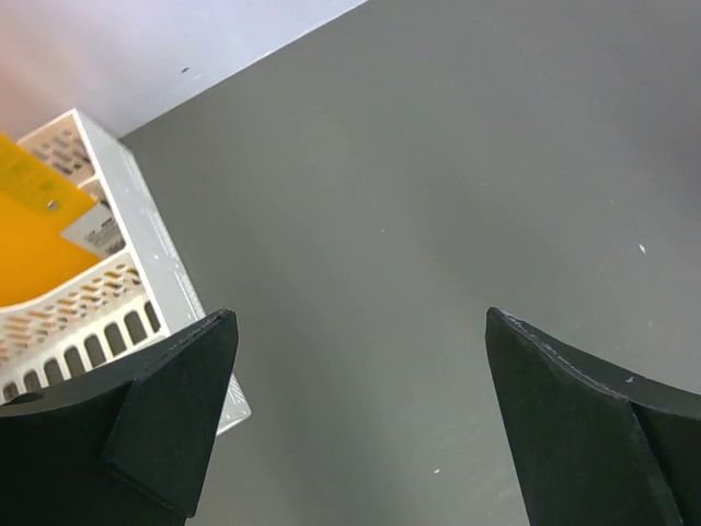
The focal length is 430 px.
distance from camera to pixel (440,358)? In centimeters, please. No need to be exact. 39
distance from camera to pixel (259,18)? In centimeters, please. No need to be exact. 46
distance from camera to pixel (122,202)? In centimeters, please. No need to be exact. 39
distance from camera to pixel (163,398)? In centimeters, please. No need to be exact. 10
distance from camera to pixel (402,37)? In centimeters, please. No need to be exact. 49
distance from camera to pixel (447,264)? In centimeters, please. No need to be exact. 41
